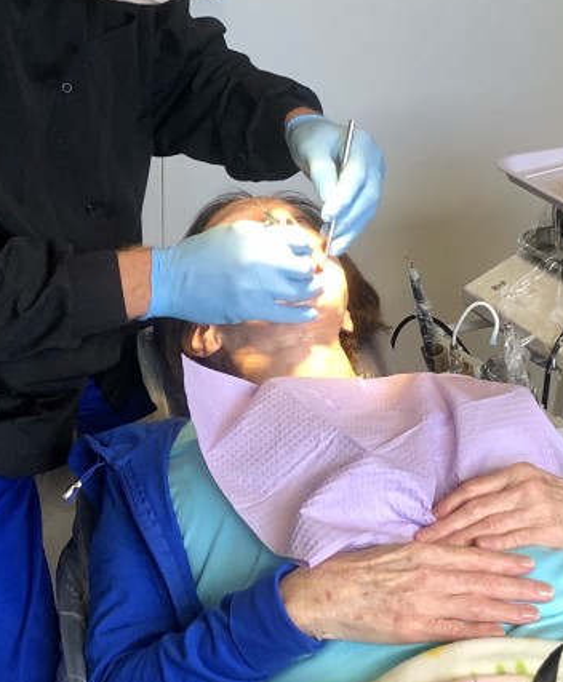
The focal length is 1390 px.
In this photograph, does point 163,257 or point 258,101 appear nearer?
point 163,257

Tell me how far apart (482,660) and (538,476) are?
0.23 metres

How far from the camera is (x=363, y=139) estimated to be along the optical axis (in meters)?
1.61

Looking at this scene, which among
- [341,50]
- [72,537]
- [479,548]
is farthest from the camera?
[341,50]

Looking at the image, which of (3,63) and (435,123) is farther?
(435,123)

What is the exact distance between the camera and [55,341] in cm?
135

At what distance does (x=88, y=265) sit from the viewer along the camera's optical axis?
135 cm

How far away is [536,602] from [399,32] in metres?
1.62

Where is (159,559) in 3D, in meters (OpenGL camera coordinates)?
(-0.12, -0.21, -1.34)

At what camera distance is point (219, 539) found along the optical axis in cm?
137

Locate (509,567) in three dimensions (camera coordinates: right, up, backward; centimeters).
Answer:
(21, -21, -125)

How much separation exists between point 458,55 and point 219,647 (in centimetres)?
174

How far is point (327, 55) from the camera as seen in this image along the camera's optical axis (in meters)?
2.62

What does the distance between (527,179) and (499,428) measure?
64cm

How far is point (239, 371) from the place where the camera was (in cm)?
153

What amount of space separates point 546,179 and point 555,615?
2.82 ft

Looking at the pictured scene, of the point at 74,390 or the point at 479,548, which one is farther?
the point at 74,390

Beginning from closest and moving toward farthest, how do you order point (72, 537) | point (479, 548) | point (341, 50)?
point (479, 548) < point (72, 537) < point (341, 50)

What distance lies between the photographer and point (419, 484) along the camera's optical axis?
4.43ft

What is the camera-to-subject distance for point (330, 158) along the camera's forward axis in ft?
5.18

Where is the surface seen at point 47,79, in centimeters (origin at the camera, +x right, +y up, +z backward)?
(-25, 28, -151)

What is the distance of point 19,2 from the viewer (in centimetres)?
144

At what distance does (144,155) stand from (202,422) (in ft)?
1.42
